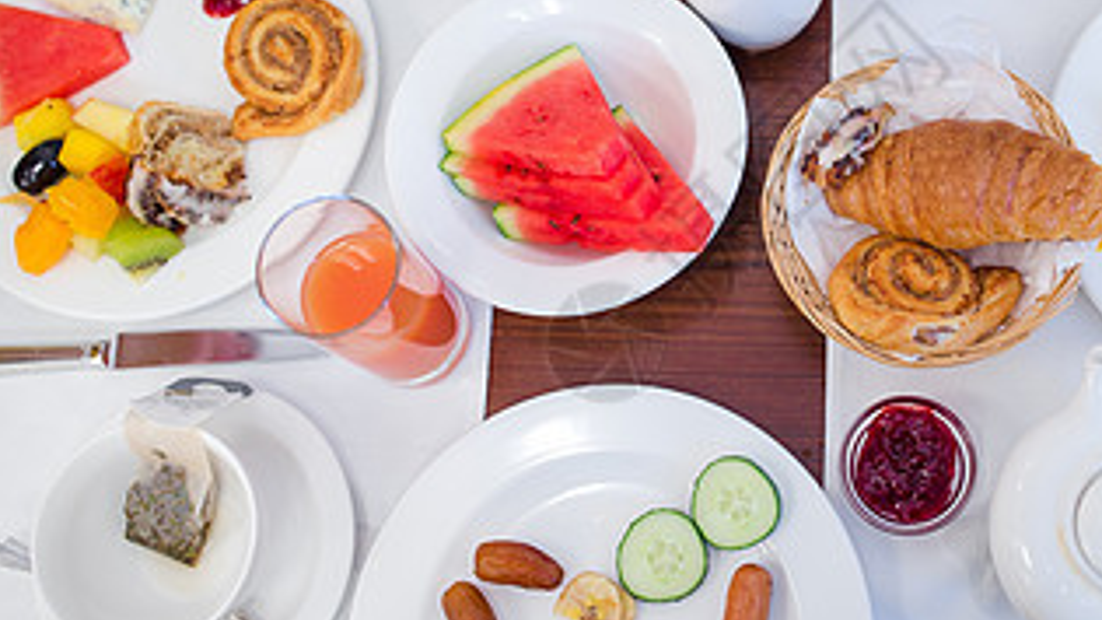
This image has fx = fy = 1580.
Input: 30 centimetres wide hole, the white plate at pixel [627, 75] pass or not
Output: yes
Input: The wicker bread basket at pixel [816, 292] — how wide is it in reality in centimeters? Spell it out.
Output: fifteen centimetres
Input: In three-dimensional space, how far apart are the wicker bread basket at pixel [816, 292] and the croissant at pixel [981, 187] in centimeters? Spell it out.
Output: ten centimetres
